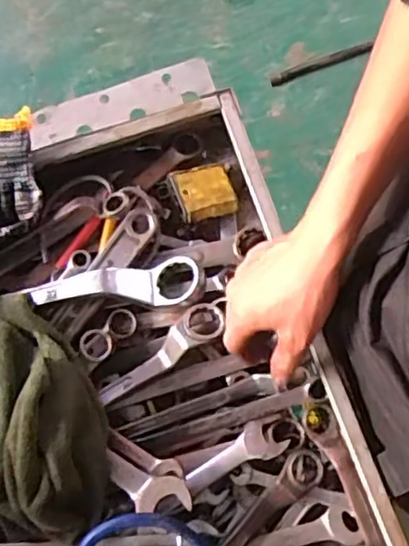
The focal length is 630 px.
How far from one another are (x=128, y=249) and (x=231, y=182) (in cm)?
11.6

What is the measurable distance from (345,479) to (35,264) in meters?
0.326

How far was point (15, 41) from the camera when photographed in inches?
59.65

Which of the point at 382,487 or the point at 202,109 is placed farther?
the point at 202,109

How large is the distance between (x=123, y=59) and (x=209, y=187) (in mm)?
1073

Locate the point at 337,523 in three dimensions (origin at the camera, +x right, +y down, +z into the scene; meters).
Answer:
(0.106, 0.200, 0.490)

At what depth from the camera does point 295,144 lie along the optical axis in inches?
56.59

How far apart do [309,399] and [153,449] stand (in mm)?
136

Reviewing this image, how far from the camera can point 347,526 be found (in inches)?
19.24

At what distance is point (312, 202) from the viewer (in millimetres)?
412

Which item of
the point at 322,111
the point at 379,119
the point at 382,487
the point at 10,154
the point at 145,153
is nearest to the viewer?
the point at 379,119

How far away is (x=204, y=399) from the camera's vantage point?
1.731 ft

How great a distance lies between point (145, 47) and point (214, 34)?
173 millimetres

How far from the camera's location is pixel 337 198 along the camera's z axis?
396 millimetres

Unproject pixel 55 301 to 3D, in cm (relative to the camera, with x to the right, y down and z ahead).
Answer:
(-12.5, 2.4, 52.4)

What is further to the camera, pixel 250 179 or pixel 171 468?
pixel 250 179

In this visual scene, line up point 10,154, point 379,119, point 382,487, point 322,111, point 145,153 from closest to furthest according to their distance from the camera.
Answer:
point 379,119, point 382,487, point 10,154, point 145,153, point 322,111

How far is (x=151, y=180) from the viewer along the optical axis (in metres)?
0.593

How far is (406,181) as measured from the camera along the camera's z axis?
0.428m

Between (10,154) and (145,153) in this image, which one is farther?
(145,153)

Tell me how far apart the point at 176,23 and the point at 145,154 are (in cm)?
108.6

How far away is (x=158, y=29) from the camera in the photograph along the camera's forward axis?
1549 millimetres

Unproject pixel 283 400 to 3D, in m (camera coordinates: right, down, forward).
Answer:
(0.065, 0.106, 0.513)
